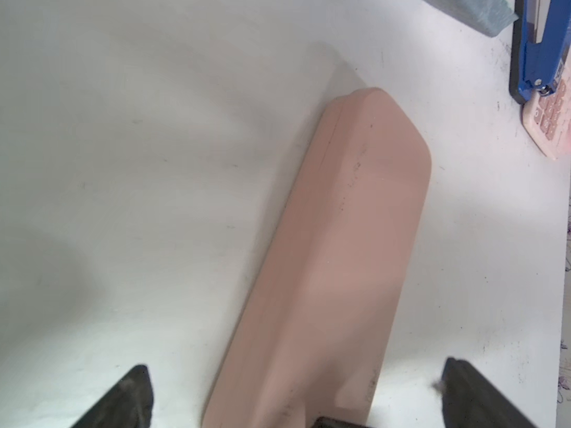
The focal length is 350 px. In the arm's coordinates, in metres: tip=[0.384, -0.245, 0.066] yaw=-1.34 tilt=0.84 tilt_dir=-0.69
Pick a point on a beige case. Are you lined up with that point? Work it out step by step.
Beige case: pixel (307, 347)
Going straight down, the gripper lands at: (207, 318)
Gap right in the image ≈ 0.028 m
Gap up in the image ≈ -0.011 m
Image right, in the arm's axes = (cos(yaw), sin(yaw)) = (cos(-1.34), sin(-1.34)) = (0.229, -0.973)
Image up, in the arm's axes = (-sin(yaw), cos(yaw)) = (0.973, 0.229)
Move = gap right · image right + gap up · image up = 0.028 · (0.229, -0.973) + (-0.011) · (0.973, 0.229) = (-0.004, -0.030) m
Target = tip + move = (0.384, -0.245) + (-0.004, -0.030) = (0.380, -0.275) m
Distance to move = √((-0.004)² + (-0.030)²) = 0.030 m
Lined up (within 0.02 m)? 0.030 ≥ 0.02, so no
